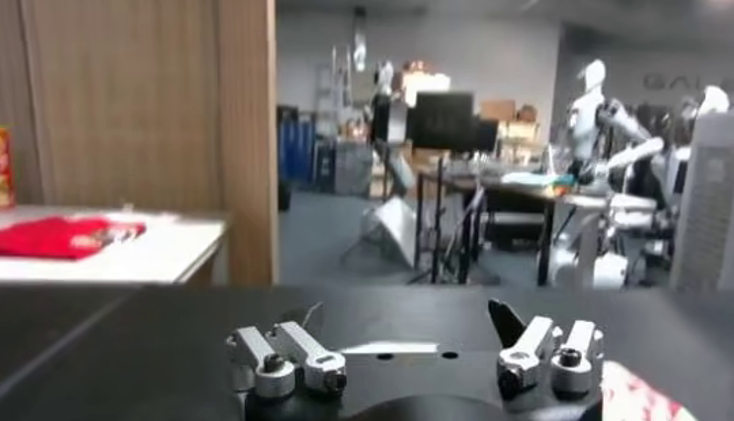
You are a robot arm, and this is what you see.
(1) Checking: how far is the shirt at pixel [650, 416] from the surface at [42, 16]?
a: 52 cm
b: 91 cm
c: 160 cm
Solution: c
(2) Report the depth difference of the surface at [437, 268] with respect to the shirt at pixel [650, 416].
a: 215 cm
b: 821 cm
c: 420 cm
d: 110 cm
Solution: a
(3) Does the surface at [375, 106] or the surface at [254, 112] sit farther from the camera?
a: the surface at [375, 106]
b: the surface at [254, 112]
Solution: a
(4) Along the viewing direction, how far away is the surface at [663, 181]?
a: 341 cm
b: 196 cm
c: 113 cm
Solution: b
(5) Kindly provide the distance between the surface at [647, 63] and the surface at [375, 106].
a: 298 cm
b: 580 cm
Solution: b
